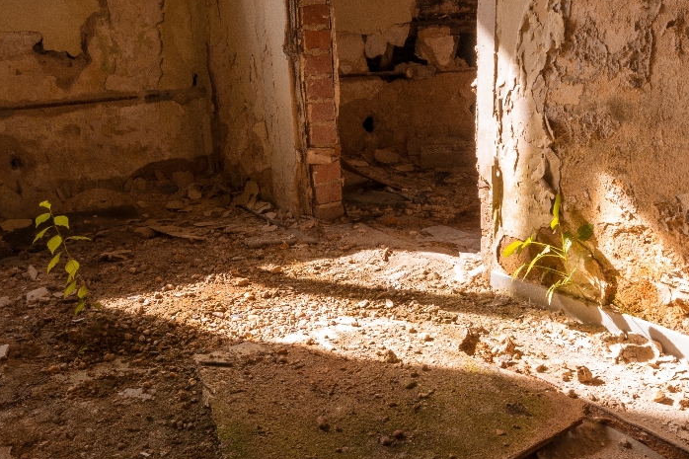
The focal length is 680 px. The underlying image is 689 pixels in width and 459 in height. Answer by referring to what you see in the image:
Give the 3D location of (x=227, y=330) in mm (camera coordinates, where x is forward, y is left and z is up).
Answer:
(2723, 466, -402)

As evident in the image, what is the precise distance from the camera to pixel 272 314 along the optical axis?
9.36 feet

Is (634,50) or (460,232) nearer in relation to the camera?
(634,50)

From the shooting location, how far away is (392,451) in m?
1.85

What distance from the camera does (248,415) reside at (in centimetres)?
204

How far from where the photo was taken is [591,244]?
8.31 ft

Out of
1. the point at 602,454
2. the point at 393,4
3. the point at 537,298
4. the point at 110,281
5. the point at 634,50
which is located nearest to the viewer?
the point at 602,454

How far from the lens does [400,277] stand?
319cm

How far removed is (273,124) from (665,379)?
107 inches

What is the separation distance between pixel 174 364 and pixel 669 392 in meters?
1.67

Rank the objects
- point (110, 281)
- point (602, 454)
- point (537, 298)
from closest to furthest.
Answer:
point (602, 454) < point (537, 298) < point (110, 281)

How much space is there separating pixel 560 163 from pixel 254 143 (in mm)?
2366

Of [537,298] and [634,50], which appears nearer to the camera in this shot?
[634,50]

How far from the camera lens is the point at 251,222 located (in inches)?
166

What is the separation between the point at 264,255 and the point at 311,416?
5.57 feet

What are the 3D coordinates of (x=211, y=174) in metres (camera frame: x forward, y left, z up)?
(4.88, 0.94, 0.39)

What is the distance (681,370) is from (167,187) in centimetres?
352

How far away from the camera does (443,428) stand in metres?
1.94

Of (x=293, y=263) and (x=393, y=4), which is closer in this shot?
(x=293, y=263)

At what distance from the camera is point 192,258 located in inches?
144

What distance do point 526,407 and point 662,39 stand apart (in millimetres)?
1210

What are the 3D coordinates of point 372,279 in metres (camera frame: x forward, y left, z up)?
(3.19, -0.13, -0.24)

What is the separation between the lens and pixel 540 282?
279 cm
